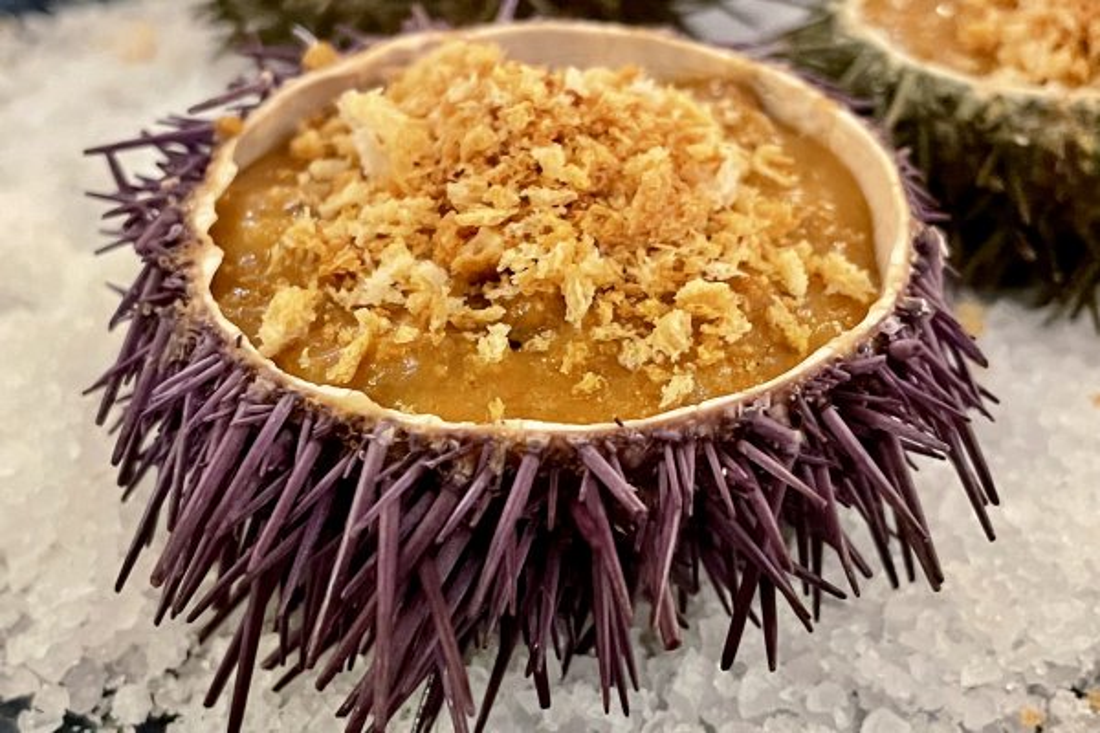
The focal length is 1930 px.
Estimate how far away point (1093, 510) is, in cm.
17.4
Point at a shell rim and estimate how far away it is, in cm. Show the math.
Position in the image: (534, 427)
Opposite edges: (187, 262), (913, 251)
Size in pixels = sqrt((913 - 187)^2 + (262 - 251)^2) = 726 px
True size: about 5.5 cm
Distance = focal length * true size / size in pixels = 1930 * 5.5 / 726 = 14.6 cm
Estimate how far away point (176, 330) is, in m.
0.150
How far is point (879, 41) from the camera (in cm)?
18.8
